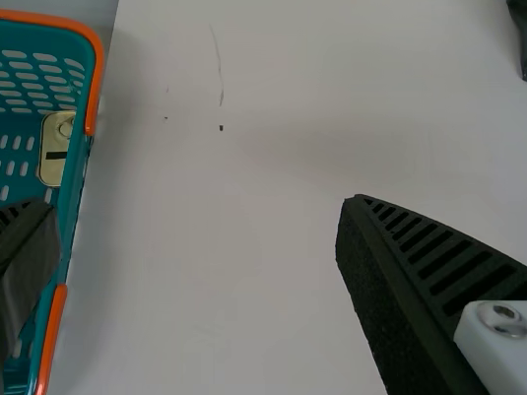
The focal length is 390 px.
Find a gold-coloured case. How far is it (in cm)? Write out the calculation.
Position in the image: (54, 162)
Endpoints: (45, 184), (60, 111)
Size in pixels = sqrt((60 - 45)**2 + (184 - 111)**2) = 75 px
Real size ~ 9.7 cm
Distance from the camera = focal length * real size / size in pixels = 390 * 9.7 / 75 = 50.4 cm
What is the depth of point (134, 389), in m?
0.318
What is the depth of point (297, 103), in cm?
41.9
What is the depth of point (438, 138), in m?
0.420
